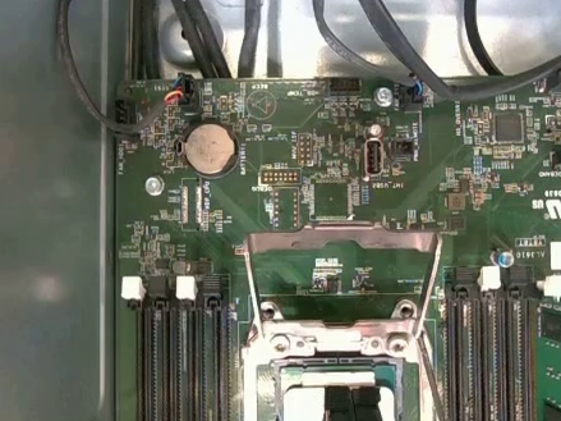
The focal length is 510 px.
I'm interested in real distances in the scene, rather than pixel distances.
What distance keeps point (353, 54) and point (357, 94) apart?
0.75 inches

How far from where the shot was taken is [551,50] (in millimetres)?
215

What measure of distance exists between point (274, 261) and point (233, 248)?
0.057ft

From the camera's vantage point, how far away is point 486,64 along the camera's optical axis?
0.680ft

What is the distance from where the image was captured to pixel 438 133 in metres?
0.20

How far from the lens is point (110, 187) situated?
0.21 metres

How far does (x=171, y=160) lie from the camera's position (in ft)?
0.70

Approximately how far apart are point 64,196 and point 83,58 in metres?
0.05

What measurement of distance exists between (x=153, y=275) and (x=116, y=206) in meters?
0.03

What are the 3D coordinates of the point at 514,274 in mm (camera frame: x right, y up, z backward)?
(89, -24, -186)

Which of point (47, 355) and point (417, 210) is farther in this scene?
point (417, 210)

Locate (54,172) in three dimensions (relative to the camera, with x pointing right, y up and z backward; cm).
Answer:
(-7.4, 1.3, -17.2)

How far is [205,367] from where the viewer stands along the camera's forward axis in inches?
8.12

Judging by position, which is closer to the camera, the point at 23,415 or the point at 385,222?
the point at 23,415

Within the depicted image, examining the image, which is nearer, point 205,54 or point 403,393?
point 403,393

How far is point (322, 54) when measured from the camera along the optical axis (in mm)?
223

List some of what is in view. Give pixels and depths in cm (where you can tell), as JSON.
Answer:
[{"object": "cpu cover", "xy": [300, 238]}, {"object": "green motherboard", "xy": [338, 154], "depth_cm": 20.7}]

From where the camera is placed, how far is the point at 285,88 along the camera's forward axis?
0.21m
